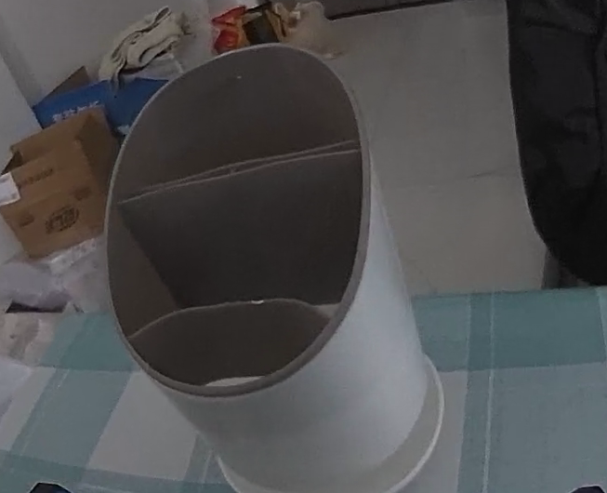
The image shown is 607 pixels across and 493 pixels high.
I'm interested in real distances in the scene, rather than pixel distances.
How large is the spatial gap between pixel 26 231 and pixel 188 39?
26.83 inches

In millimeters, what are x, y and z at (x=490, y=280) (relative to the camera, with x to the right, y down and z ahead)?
(308, 52, 912)

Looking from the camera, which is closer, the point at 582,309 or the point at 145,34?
the point at 582,309

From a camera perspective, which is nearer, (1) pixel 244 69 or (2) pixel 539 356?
(1) pixel 244 69

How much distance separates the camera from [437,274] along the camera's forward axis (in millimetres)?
963

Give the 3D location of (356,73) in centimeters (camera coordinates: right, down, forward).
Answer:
(16.7, -56.4, 180.7)

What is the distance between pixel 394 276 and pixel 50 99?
53.41 inches

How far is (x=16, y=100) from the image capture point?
125.8cm

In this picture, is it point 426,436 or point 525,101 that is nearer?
point 426,436

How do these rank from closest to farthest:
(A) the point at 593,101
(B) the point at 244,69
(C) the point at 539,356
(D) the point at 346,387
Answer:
(D) the point at 346,387 → (B) the point at 244,69 → (C) the point at 539,356 → (A) the point at 593,101

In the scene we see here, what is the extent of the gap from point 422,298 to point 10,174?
1.029 m

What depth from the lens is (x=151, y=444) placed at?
1.007 ft

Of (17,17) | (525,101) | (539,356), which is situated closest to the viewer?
(539,356)

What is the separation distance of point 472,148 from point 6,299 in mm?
1101

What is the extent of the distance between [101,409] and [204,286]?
0.503 feet

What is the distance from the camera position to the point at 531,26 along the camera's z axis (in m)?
0.365

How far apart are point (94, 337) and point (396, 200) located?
85.7 cm

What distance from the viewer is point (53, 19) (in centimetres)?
140.7

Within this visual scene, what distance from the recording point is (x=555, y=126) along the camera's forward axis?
16.01 inches

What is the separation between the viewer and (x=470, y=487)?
0.229m

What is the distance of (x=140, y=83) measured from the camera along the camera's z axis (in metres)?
1.411

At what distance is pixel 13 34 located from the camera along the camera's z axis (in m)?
1.273

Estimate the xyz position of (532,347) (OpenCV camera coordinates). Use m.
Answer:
(0.119, 0.051, 0.279)
